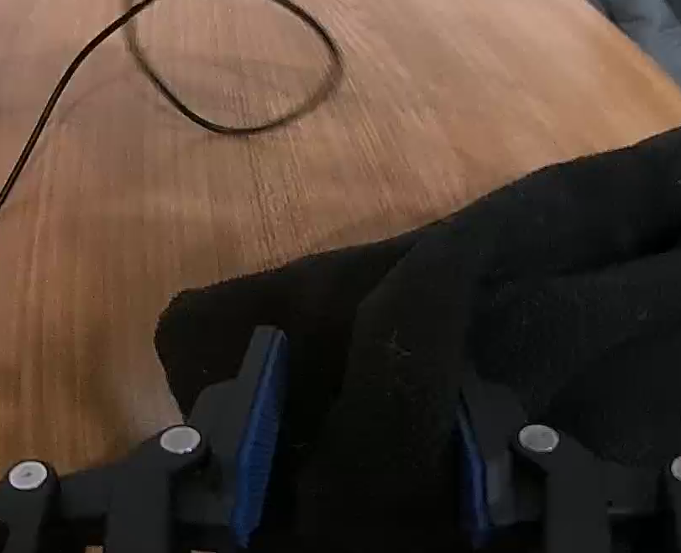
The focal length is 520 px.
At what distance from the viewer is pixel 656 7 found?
784 mm

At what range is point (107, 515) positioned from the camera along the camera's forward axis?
0.208 ft

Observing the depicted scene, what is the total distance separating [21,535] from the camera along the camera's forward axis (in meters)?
0.06

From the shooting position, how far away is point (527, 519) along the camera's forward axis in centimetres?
6.8

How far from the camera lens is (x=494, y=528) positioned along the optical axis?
6.7 cm

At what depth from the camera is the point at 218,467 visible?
0.08 meters

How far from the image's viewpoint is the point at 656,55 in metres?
0.81

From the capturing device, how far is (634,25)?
816 millimetres

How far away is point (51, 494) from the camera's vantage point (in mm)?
66
